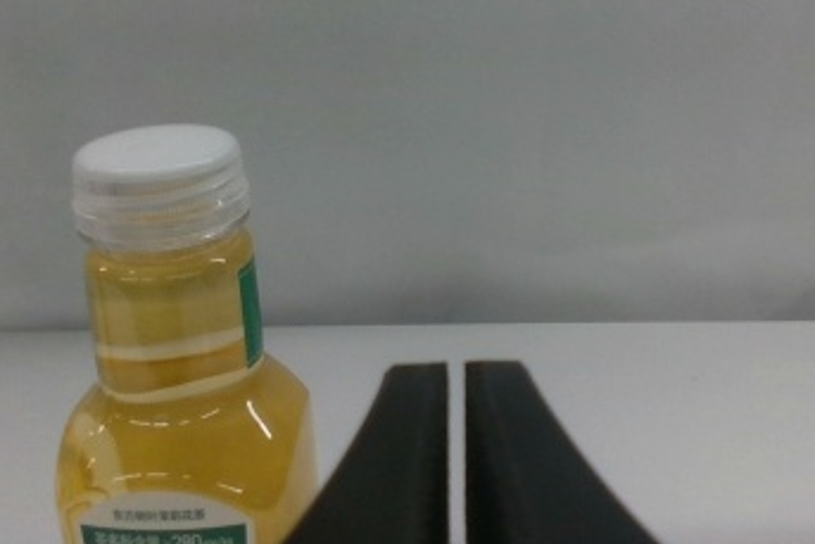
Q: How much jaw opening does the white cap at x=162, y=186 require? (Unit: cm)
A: 3.8 cm.
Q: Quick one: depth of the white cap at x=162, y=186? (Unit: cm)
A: 23.4 cm.
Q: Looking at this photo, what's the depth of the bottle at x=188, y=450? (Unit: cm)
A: 24.6 cm.
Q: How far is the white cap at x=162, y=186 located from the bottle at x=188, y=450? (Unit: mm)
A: 62 mm.
